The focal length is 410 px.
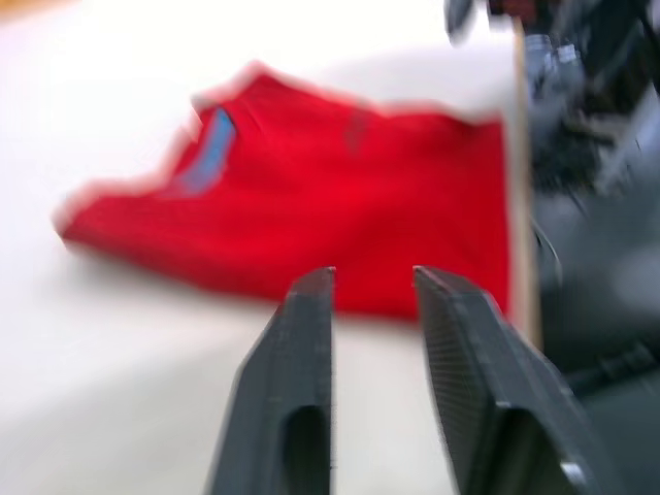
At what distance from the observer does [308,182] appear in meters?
0.237

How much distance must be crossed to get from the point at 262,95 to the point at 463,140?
149 millimetres

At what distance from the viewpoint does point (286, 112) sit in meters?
0.287

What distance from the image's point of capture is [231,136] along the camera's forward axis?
0.270 m

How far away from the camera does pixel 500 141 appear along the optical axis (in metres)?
0.270

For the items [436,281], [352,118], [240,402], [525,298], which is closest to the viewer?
[240,402]

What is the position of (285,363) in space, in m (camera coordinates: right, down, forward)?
(-0.007, 0.018, 0.062)

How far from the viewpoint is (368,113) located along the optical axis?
0.286 meters

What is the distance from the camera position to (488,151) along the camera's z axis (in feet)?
0.860

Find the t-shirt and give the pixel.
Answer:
[340,197]

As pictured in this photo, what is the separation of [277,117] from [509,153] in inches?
6.34

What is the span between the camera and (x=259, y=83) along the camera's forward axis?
31.0 centimetres

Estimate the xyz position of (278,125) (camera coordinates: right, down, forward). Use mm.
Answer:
(-35, -83, 278)

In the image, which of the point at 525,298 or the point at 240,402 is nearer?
the point at 240,402

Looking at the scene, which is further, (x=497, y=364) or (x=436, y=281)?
(x=436, y=281)

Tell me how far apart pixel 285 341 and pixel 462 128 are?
24.8 cm

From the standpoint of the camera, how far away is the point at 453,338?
0.068 meters

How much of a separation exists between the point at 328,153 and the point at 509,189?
11.4cm
